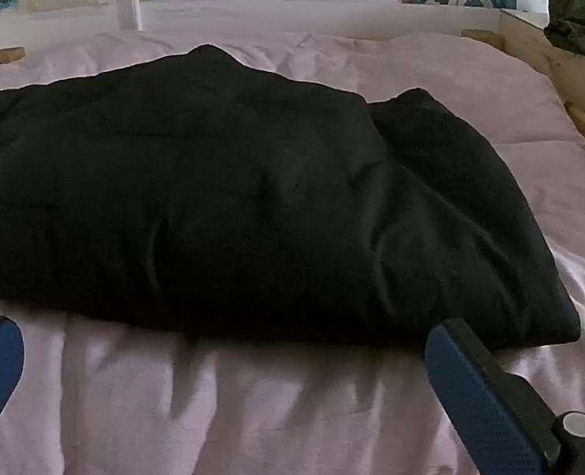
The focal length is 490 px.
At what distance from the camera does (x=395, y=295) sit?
226 millimetres

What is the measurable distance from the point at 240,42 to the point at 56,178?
26.58 inches

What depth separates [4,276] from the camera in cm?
25.2

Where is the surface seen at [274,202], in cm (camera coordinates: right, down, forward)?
(-0.9, -1.7, 24.3)

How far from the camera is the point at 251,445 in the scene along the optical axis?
9.34 inches

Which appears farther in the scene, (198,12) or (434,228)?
(198,12)

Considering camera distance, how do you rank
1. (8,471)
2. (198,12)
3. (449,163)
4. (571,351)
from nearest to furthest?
(8,471)
(571,351)
(449,163)
(198,12)

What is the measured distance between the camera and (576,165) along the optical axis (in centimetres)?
45.2

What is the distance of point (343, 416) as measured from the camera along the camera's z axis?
0.804 feet

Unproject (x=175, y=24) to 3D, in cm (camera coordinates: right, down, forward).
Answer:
(-24.2, -44.7, 92.9)

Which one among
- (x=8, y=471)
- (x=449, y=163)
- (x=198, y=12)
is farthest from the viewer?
(x=198, y=12)

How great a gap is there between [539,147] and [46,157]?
489 millimetres

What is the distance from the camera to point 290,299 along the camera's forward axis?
23.0 cm

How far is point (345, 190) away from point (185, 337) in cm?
13.2

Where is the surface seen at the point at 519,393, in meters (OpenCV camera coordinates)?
(0.045, 0.032, 0.085)

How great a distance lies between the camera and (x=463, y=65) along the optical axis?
65.2 centimetres

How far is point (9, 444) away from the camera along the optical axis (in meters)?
0.221

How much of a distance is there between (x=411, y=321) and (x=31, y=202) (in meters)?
0.213

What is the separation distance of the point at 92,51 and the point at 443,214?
0.728 meters

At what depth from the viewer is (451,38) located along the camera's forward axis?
0.767 metres

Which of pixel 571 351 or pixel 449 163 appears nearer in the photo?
pixel 571 351

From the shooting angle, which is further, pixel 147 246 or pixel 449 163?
pixel 449 163

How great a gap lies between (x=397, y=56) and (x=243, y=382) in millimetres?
656
